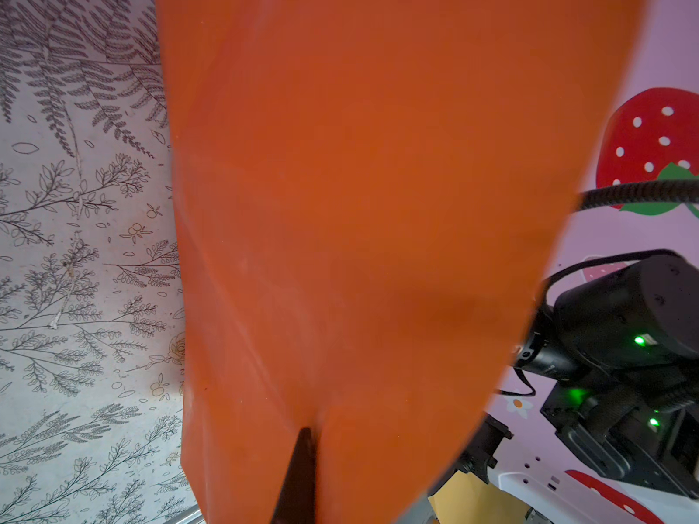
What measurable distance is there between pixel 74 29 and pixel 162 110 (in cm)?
5.2

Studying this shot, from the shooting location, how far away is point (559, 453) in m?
0.413

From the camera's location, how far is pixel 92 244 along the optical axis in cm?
17.5

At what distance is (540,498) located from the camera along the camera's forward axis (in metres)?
0.388

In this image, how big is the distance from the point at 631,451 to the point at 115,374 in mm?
376

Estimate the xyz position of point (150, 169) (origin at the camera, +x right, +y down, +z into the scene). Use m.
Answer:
(-0.137, -0.059, 0.188)

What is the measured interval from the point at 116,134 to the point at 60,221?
6.1 centimetres

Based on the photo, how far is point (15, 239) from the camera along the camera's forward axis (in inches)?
5.87

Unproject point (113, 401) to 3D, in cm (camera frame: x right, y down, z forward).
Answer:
(-18.6, 10.2, 20.5)

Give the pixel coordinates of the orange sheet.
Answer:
(362,227)

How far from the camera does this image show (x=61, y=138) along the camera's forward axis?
0.154 m

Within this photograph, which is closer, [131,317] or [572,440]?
[131,317]

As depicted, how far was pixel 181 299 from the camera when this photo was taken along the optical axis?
22.3 cm

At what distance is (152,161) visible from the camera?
18.8cm

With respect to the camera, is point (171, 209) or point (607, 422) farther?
point (607, 422)

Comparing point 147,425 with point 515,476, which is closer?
point 147,425

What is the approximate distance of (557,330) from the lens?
233mm

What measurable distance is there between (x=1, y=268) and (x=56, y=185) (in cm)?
5.4
